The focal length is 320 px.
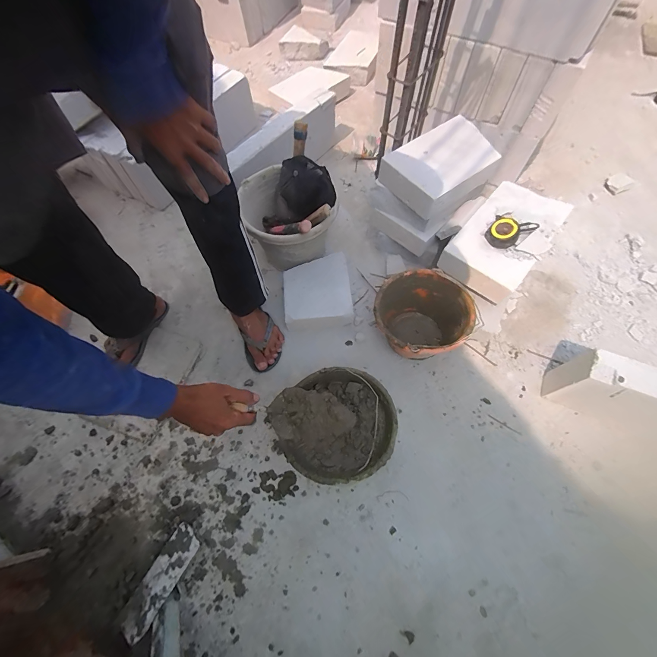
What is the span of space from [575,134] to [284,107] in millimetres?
1267

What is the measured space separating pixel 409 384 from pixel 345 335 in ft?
0.752

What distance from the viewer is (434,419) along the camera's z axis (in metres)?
0.838

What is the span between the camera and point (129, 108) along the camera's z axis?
43.1cm

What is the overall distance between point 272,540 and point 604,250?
1334 mm

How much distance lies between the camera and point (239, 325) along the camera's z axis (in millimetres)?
907

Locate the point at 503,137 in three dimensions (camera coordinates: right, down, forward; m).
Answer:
(0.587, -0.639, 1.056)

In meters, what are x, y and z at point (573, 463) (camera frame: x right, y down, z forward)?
(0.600, 0.332, 0.773)

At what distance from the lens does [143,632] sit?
0.615 metres

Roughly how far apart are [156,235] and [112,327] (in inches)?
20.71

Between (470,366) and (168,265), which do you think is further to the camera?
(168,265)

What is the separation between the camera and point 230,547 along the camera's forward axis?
72.3 centimetres

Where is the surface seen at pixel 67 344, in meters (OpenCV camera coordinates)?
(-0.305, 0.018, 0.368)

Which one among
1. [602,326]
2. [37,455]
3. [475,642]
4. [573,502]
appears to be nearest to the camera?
[475,642]

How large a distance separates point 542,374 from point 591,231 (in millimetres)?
597

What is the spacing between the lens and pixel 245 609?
0.676 m

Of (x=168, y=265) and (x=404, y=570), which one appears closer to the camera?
(x=404, y=570)

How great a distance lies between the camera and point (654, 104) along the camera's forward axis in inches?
53.19

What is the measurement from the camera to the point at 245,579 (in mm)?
695

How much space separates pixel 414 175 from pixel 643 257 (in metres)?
0.838

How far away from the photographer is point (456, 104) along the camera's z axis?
1048 millimetres

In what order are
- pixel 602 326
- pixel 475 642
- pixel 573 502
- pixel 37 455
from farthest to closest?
pixel 602 326
pixel 37 455
pixel 573 502
pixel 475 642
